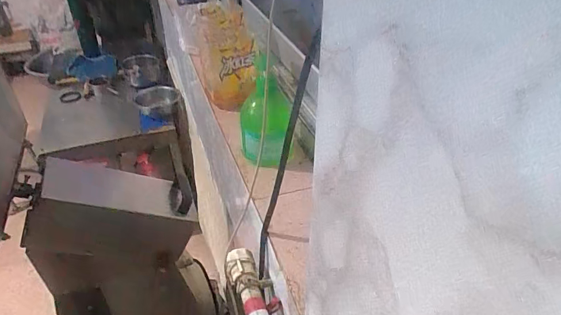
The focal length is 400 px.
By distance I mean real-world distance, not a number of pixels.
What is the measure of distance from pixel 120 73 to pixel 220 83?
1208mm

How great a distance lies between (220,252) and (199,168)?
39.9 cm

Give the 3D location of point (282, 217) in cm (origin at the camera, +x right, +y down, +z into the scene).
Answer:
(0.2, 8.0, 53.0)

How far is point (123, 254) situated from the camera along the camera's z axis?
0.835 m

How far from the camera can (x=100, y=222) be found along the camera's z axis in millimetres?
780

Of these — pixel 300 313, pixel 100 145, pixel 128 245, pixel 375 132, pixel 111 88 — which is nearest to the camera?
pixel 375 132

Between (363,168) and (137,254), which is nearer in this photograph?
(363,168)

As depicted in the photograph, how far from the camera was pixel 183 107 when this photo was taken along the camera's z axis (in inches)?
62.14

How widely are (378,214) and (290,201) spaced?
347 mm

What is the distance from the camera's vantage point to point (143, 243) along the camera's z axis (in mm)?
828

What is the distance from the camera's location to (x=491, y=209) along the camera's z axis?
0.435ft

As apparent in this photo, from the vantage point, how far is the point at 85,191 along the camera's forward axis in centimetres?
75.0

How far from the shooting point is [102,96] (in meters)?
1.765

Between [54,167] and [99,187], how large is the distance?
9.5 cm

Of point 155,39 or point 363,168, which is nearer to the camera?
point 363,168

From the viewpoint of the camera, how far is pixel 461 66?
1.012ft

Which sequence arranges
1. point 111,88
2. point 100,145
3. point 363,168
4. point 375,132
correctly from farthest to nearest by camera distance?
point 111,88
point 100,145
point 363,168
point 375,132

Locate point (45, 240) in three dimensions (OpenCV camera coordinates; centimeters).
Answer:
(-45.3, 16.0, 75.4)

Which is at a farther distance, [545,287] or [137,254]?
[137,254]

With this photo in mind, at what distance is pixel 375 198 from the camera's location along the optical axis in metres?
0.209

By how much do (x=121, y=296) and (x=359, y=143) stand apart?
84.3cm

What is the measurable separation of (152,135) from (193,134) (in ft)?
0.526

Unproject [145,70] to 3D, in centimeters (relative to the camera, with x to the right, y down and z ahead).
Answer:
(-61.9, -39.5, 183.0)
